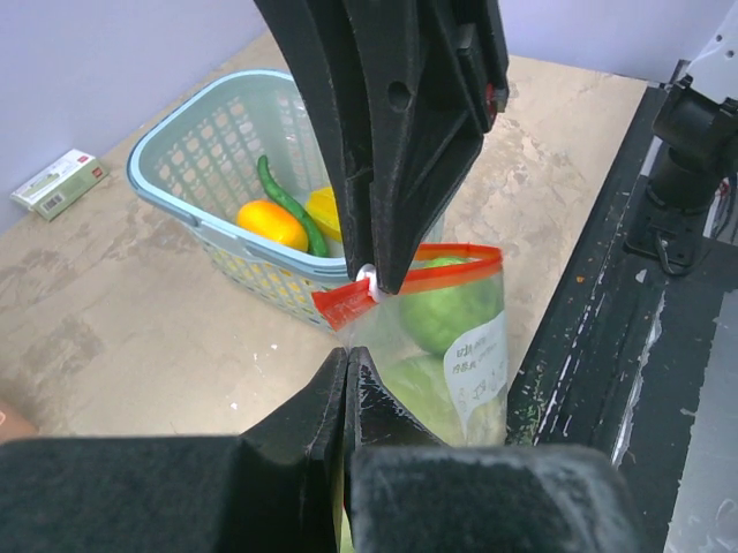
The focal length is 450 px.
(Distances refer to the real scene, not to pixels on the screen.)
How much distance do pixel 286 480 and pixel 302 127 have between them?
50.3 centimetres

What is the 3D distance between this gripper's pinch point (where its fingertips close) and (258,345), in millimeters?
354

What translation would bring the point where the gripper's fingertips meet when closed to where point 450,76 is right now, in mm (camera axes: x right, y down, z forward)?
(35, -98, 11)

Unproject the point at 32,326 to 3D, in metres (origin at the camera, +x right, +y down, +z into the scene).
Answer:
(-0.408, 0.055, 0.528)

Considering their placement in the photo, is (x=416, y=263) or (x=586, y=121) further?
(x=586, y=121)

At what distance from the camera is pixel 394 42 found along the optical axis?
132 mm

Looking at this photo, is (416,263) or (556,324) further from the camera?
(556,324)

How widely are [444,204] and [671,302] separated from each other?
0.371 m

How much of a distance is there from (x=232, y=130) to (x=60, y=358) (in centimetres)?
32.0

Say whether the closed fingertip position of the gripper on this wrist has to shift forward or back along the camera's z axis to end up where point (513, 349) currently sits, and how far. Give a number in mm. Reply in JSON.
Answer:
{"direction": "forward", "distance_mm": 293}

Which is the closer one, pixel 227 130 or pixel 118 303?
pixel 227 130

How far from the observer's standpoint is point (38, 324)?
530 mm

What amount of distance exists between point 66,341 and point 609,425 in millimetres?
576

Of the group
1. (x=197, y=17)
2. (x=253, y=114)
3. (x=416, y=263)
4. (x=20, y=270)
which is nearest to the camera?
(x=416, y=263)

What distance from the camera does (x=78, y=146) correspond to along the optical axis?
0.685 metres

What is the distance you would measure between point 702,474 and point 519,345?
175mm

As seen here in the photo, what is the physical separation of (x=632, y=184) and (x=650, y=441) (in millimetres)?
325

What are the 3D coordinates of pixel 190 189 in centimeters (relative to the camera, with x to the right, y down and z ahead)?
(-19.5, -9.7, 47.4)

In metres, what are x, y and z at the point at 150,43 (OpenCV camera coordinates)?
(-0.364, -0.385, 0.719)

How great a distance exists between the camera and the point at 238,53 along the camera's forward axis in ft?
2.821

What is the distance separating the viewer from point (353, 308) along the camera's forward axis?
18.0 cm

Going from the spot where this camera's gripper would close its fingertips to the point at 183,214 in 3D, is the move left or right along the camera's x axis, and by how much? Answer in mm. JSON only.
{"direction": "left", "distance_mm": 148}

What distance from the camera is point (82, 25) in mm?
631

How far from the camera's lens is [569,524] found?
0.096 feet

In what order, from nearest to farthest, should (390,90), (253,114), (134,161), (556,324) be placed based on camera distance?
(390,90) < (134,161) < (556,324) < (253,114)

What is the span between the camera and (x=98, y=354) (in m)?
0.495

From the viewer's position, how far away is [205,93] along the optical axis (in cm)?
45.3
